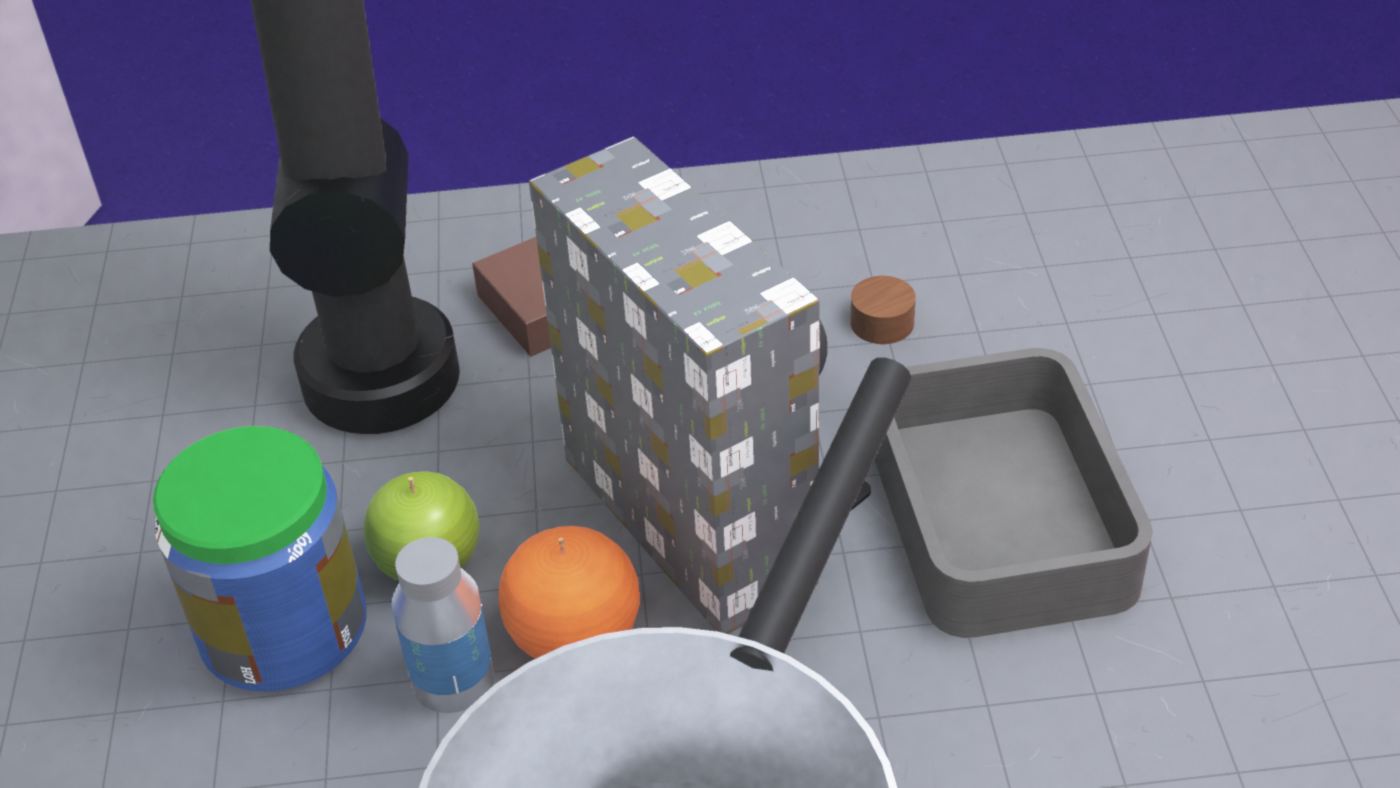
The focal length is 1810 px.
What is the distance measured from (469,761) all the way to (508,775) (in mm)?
38

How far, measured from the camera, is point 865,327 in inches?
43.23

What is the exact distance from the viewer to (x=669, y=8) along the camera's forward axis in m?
3.157

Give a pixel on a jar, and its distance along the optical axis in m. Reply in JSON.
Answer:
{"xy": [260, 557], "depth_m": 0.862}

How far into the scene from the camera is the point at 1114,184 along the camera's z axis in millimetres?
1207

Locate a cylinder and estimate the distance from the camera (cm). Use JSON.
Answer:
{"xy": [882, 309], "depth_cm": 109.3}

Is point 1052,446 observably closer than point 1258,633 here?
No

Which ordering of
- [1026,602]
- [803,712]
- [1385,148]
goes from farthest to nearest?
1. [1385,148]
2. [1026,602]
3. [803,712]

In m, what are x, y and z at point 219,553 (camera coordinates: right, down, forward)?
(-0.227, 0.075, 0.856)

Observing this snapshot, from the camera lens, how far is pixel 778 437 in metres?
0.871

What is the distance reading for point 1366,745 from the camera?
87.9cm

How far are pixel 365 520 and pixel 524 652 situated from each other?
0.111 m

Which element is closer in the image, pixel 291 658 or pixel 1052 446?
pixel 291 658

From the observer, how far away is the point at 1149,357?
3.556ft

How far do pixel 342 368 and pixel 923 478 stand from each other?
0.342 meters

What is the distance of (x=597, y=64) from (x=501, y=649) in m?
2.206

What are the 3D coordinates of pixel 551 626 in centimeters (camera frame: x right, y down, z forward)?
(-7.3, 11.5, 89.2)

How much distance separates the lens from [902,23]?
309.0 centimetres

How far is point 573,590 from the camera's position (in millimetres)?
891
